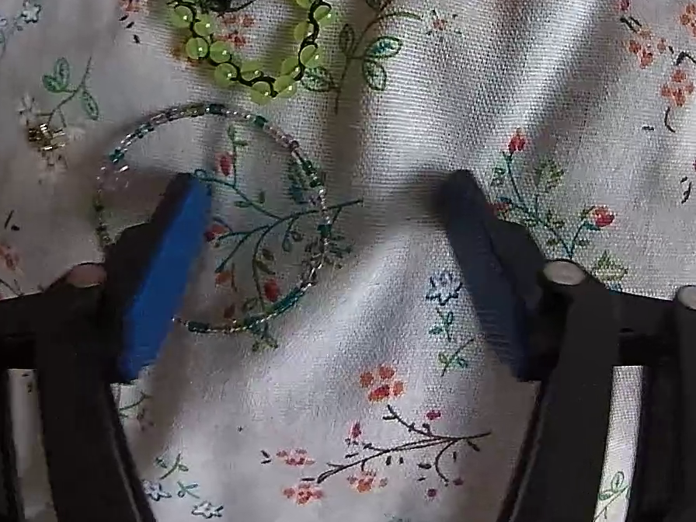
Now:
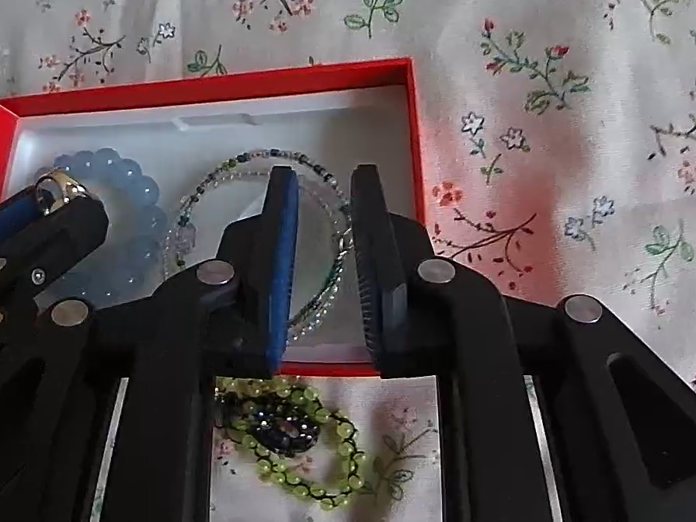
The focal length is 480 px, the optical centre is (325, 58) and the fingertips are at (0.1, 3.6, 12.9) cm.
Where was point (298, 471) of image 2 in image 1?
[229, 43]
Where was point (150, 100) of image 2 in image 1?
out of view
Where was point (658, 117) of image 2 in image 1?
out of view
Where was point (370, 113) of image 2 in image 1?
out of view
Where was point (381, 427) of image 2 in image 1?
out of view
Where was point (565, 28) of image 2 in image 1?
out of view
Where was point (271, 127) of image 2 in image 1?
out of view
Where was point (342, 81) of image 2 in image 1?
out of view
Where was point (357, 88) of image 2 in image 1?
out of view
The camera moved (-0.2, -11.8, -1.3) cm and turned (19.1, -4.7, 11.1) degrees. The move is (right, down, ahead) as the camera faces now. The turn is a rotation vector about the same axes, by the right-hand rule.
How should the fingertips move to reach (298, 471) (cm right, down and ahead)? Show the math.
In image 1: (229, 43)
Lens distortion: too large to triangulate
Depth by eye ≈ 13.2 cm
Right of the camera ≈ -1.0 cm
Down from the camera ≈ 15.7 cm
From the fingertips = (right, down, depth) − fingertips = (-1.0, 15.7, 13.2) − (0.1, 3.6, 12.9) = (-1.1, 12.1, 0.3) cm
Between the fingers? no
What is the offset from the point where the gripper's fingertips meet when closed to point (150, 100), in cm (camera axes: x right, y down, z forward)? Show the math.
In image 1: out of view, so can't triangulate
Depth by eye ≈ 16.7 cm
Right of the camera ≈ -6.4 cm
Down from the camera ≈ 1.5 cm
From the fingertips = (right, down, depth) − fingertips = (-6.4, 1.5, 16.7) − (0.1, 3.6, 12.9) = (-6.5, -2.1, 3.8) cm
Between the fingers? no
